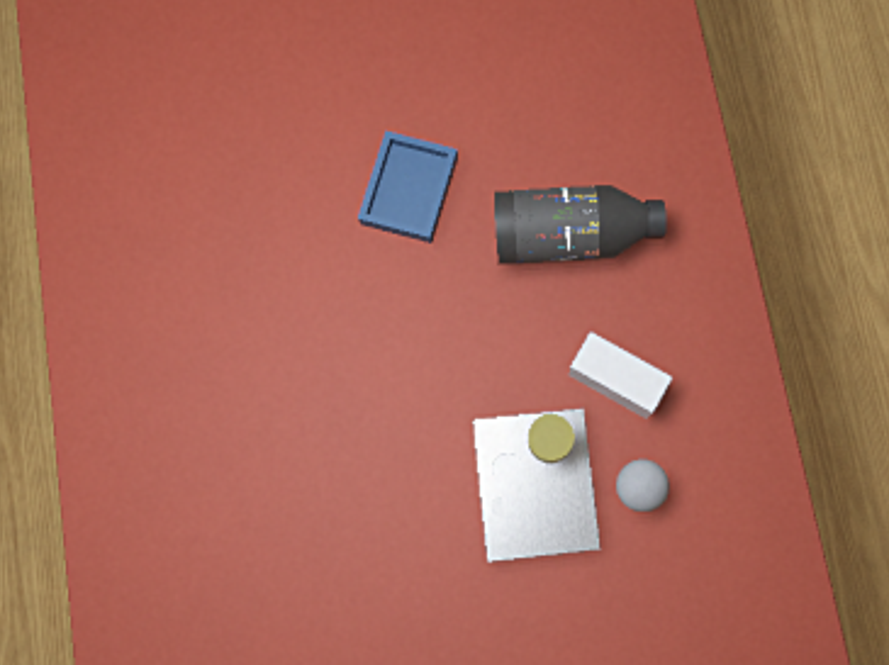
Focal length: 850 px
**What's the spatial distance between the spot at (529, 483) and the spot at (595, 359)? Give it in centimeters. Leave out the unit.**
11

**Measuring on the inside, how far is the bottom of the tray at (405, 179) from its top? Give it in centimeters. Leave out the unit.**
1

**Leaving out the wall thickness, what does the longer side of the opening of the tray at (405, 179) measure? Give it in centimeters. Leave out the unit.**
7

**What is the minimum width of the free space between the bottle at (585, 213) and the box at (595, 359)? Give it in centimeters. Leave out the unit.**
6

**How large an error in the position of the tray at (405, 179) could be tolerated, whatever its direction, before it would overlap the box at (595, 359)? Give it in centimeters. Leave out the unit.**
15

